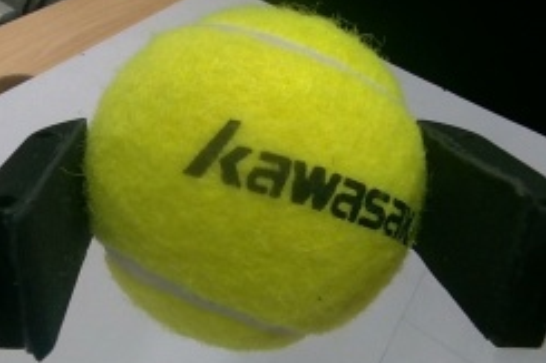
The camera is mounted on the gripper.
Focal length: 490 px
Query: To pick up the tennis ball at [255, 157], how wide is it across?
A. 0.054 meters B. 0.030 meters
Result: A
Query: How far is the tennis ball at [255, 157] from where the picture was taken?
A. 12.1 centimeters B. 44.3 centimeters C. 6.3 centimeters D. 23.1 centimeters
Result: C
